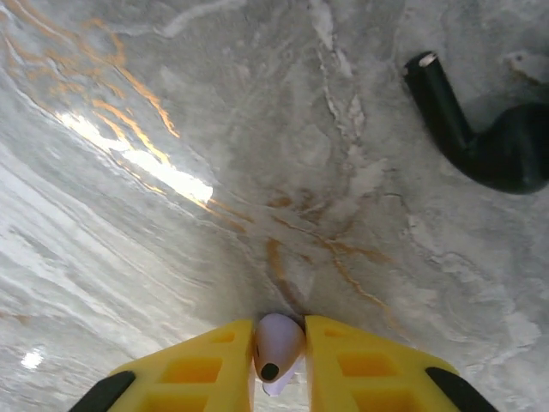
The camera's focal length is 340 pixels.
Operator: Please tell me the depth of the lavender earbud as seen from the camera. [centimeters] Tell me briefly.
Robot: Roughly 8.8 centimetres from the viewpoint.
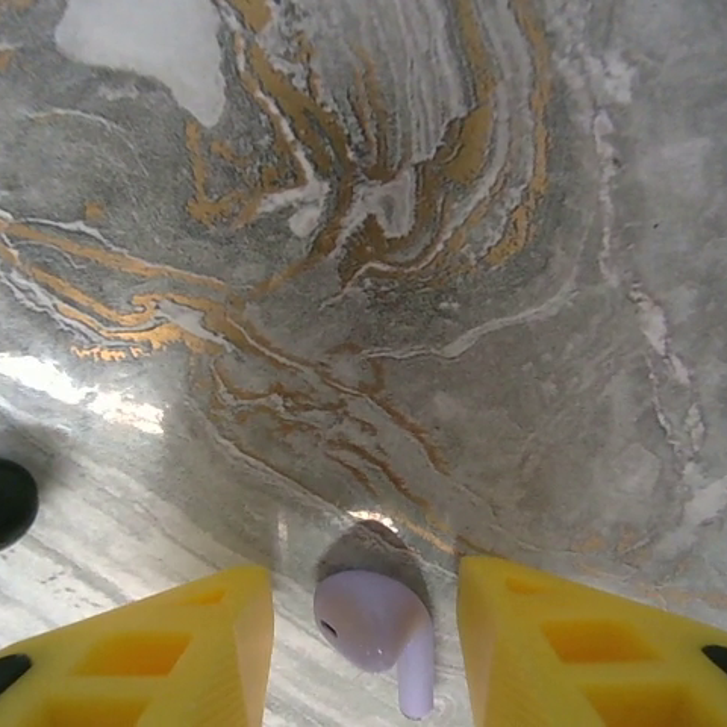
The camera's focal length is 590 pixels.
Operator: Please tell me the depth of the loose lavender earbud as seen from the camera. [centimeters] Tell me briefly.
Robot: Roughly 8.9 centimetres from the viewpoint.
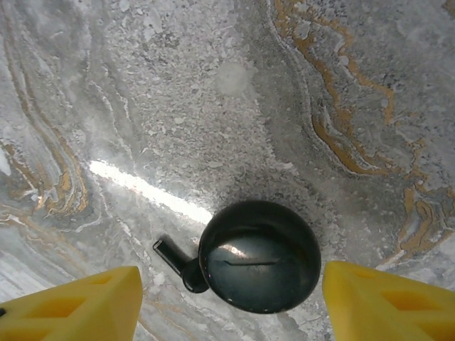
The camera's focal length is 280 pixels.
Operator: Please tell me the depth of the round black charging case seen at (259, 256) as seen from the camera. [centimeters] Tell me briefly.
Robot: Roughly 10.4 centimetres from the viewpoint.
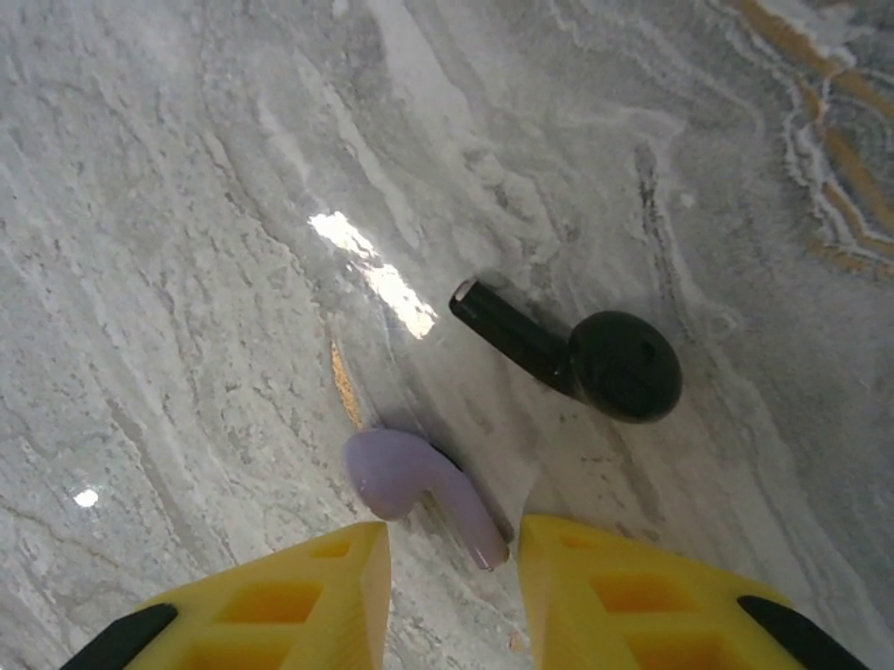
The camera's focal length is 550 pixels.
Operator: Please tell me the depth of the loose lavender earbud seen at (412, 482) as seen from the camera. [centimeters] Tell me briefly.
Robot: Roughly 9.1 centimetres from the viewpoint.
